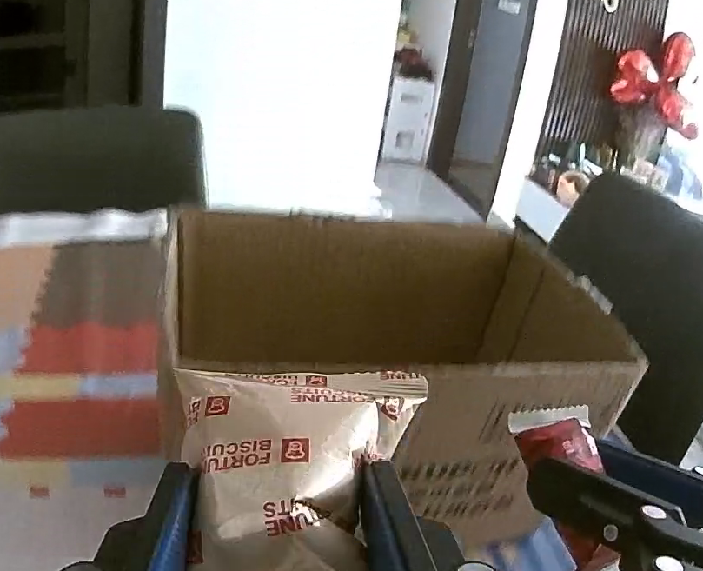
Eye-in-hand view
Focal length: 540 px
Pixel (651, 260) has a depth from the camera of 0.74 meters.
Of pixel (572, 174) and pixel (40, 117), the one sitting further away is pixel (572, 174).
From the viewpoint of this photo, pixel (194, 190) is 0.76 meters away.
Between pixel (365, 230) and pixel (529, 69), the one more in the foreground is pixel (365, 230).
In the real scene, pixel (572, 174) and pixel (194, 190) are separated by 1.98 meters, point to point.
